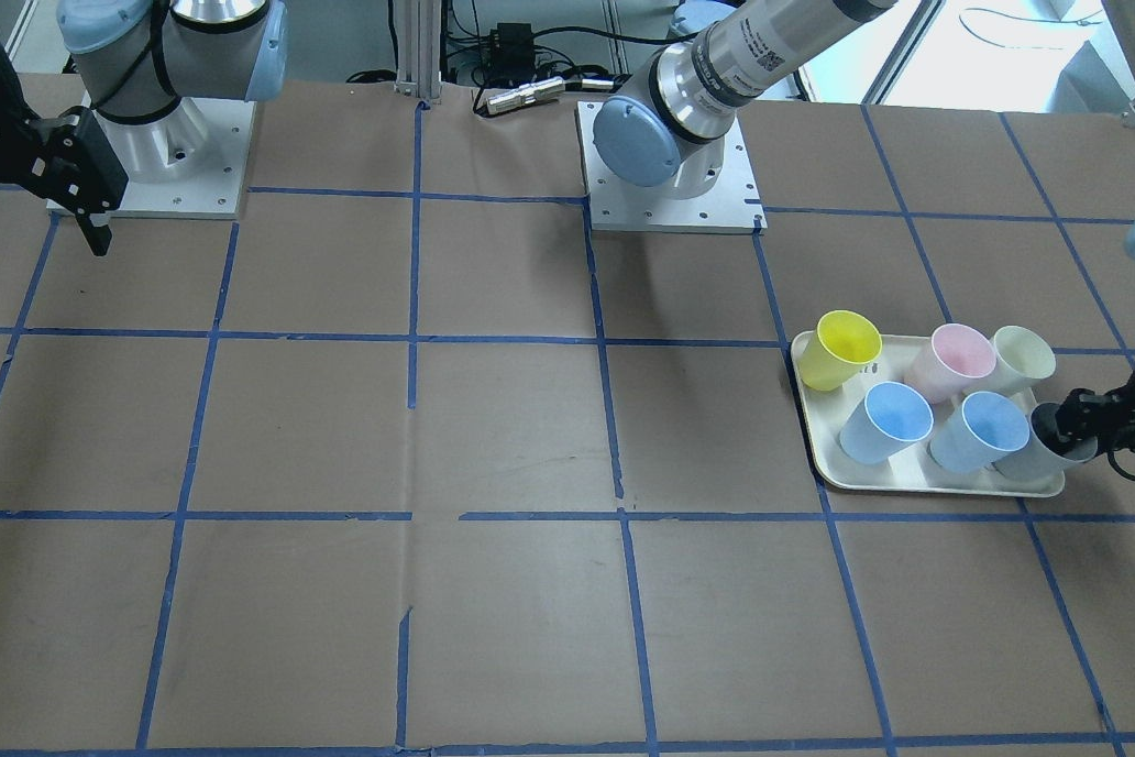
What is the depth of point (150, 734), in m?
0.732
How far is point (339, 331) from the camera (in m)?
0.969
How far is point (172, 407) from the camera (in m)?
0.905
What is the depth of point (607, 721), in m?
0.753
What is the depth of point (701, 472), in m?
0.896
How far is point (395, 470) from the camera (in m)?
0.874
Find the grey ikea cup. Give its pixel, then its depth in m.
(1035, 461), 0.857 m
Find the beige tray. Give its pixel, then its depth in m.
(871, 430), 0.857 m
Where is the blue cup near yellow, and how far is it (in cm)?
(894, 416), 89.4 cm
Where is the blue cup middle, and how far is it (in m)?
(988, 427), 0.888 m
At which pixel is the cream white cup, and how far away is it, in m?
(1023, 358), 0.931 m
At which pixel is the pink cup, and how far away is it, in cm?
(957, 355), 93.8 cm
